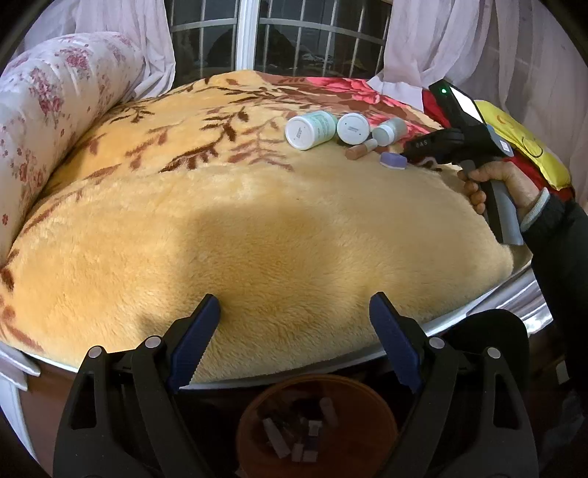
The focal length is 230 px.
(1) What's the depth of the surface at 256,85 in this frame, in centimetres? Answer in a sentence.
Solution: The surface at 256,85 appears at a camera distance of 48.5 centimetres.
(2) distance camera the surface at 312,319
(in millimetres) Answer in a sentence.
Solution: The z-distance from the camera to the surface at 312,319 is 121 millimetres.
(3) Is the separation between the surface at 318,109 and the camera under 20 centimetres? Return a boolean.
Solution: False
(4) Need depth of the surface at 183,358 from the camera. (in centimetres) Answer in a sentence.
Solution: From the lens, the surface at 183,358 is about 7.1 centimetres away.
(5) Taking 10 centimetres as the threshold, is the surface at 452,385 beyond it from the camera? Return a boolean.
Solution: False
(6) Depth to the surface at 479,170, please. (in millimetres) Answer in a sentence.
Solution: From the lens, the surface at 479,170 is about 190 millimetres away.
